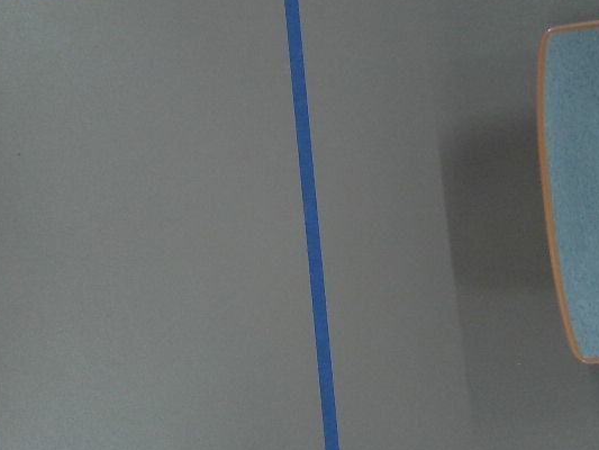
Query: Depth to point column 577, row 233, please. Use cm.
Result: 32.1 cm
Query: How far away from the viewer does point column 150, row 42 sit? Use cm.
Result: 38.3 cm
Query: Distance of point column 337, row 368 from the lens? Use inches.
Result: 14.9 in
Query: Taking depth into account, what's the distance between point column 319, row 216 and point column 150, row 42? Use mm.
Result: 177 mm
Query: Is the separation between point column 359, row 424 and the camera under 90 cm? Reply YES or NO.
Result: YES
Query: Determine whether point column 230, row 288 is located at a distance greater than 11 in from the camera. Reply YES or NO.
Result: YES
